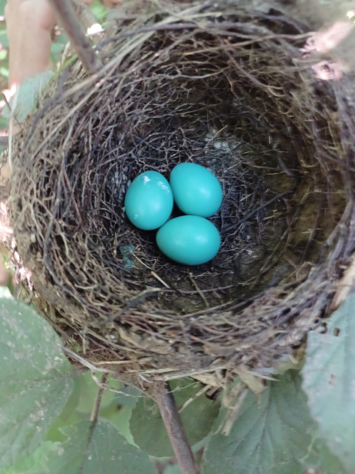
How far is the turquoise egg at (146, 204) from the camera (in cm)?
13.4
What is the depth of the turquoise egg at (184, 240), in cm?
13.1
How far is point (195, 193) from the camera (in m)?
0.128
